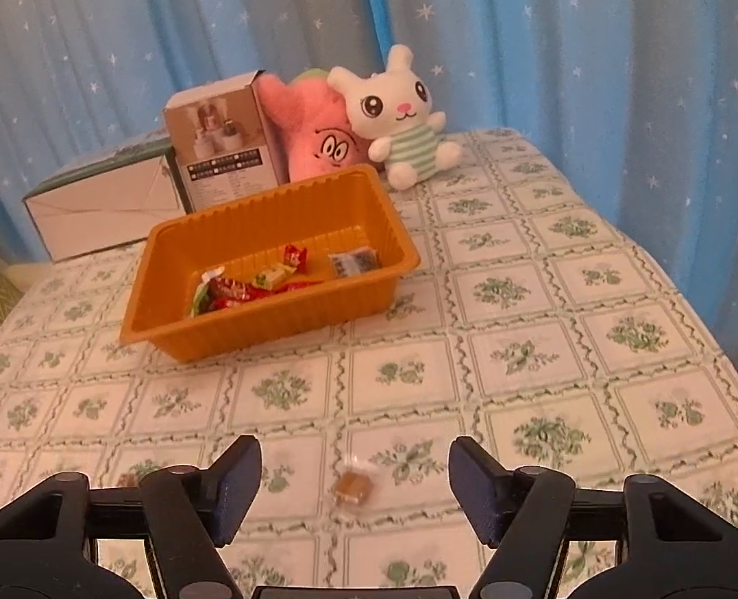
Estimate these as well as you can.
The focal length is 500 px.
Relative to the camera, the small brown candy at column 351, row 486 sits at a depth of thirty-two centimetres.
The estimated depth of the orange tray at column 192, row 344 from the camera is forty-five centimetres.
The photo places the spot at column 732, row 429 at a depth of twenty-nine centimetres.
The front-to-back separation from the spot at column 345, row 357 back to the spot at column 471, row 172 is twenty-six centimetres.
